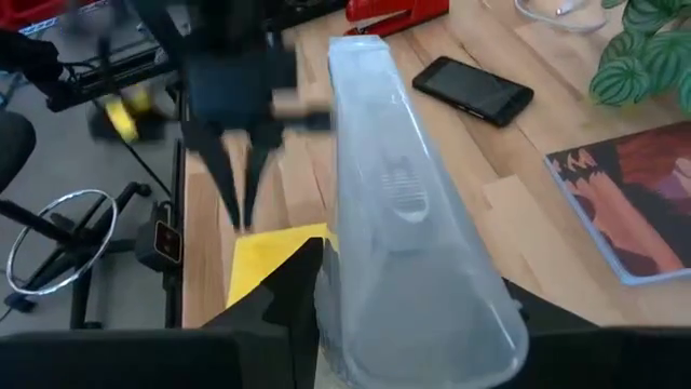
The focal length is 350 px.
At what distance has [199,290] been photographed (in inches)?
15.91

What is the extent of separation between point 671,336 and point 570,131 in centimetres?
45.8

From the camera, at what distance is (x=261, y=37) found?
0.267 meters

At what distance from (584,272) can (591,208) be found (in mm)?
68

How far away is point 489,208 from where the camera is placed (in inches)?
15.11

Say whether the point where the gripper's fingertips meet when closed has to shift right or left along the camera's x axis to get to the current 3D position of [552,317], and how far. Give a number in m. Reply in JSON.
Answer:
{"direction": "right", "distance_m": 0.026}

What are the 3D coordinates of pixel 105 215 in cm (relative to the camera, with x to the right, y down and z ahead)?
(-107.6, 8.7, 157.6)

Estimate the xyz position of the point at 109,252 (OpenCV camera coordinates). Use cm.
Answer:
(-106.0, 25.4, 158.0)

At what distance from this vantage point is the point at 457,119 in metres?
0.463

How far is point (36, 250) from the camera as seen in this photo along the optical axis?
162.6cm

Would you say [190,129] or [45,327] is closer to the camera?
[190,129]

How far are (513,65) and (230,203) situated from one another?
1.452 ft

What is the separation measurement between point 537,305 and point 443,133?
1.361 feet

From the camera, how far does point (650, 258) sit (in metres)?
0.308

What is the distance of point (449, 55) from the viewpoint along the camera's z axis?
542 millimetres

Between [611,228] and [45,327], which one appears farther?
[45,327]

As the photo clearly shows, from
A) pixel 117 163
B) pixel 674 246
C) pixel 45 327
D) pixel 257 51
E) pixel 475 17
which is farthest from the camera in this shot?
pixel 117 163

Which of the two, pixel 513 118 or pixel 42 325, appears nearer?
pixel 513 118

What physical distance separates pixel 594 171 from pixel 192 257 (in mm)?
471

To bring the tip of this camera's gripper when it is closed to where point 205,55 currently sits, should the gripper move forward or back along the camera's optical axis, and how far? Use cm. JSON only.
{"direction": "forward", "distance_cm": 14.4}

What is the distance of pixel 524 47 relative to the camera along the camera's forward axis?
51.6 centimetres

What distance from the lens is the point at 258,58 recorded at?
0.825 feet

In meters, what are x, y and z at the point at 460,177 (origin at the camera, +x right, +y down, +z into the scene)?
(0.139, -0.022, 0.412)

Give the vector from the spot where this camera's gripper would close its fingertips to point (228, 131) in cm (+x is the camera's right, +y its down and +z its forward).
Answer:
(-9.9, -6.9, 16.1)

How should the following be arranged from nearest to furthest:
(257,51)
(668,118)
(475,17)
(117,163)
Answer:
1. (257,51)
2. (668,118)
3. (475,17)
4. (117,163)

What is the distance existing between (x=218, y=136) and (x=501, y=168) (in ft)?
1.032

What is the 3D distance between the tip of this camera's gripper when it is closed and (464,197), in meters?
0.316
